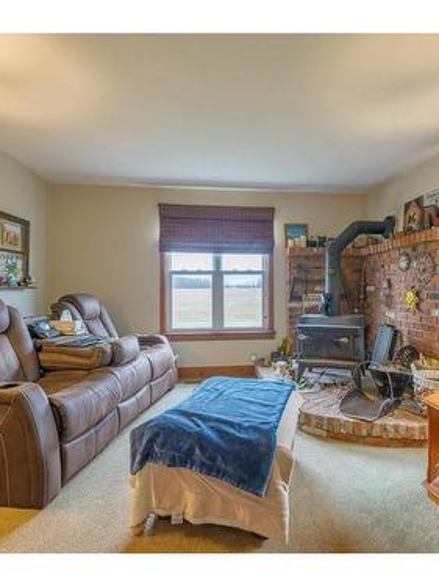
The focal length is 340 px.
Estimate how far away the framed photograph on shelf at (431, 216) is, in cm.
335.4
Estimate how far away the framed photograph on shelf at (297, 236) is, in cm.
455.1
